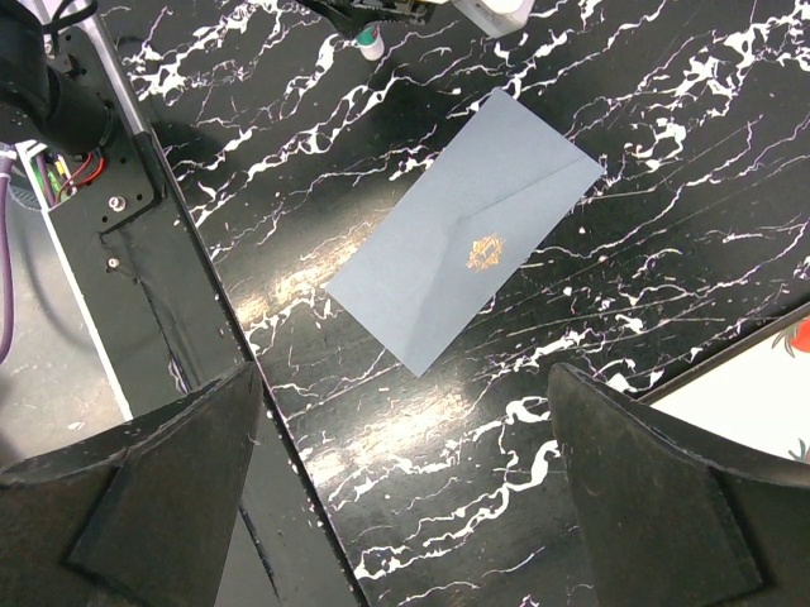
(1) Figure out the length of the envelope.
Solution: 21.8 cm
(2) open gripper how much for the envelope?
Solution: 10.8 cm
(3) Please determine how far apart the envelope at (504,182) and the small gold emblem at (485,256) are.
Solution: 6.1 cm
